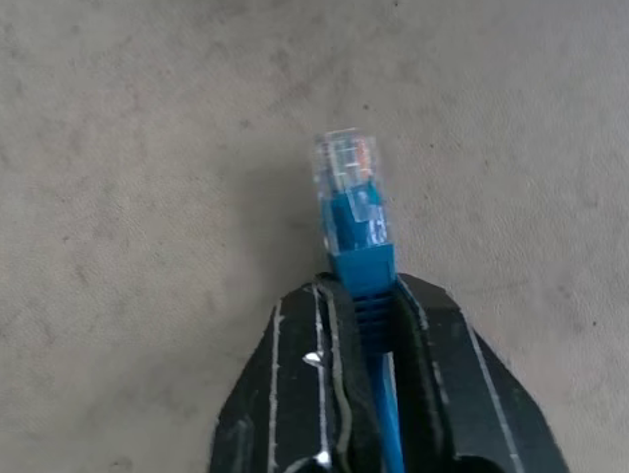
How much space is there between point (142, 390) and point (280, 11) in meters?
0.079

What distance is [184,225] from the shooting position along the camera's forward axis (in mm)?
102

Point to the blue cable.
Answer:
[360,233]

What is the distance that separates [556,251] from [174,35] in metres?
0.088

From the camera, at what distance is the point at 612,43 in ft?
0.362

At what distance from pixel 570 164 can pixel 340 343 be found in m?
0.066

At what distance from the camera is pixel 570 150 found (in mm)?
108

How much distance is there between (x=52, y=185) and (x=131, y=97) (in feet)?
0.076

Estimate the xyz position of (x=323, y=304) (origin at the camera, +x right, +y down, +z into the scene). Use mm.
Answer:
(1, 11, 82)

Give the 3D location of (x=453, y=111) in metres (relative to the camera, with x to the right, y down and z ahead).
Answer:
(0.028, -0.025, 0.108)

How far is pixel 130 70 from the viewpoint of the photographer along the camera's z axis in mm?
106

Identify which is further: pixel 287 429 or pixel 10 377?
pixel 10 377

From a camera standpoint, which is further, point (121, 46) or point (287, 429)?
point (121, 46)

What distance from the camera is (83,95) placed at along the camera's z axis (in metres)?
0.105

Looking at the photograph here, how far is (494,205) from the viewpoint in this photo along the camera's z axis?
0.106m

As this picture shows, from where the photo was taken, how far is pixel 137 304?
0.100 metres

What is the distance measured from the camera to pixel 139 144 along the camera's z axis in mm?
104
